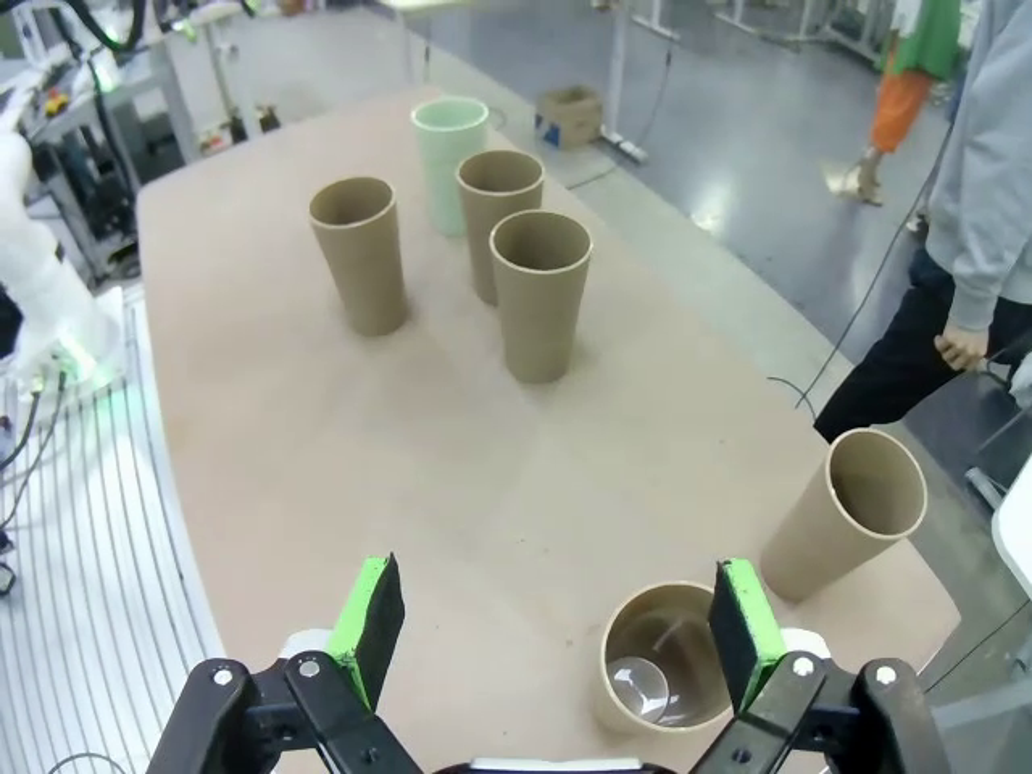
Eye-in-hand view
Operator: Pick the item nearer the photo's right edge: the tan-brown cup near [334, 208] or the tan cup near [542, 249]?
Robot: the tan cup
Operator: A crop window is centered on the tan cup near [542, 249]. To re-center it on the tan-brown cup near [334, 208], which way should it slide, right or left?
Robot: left
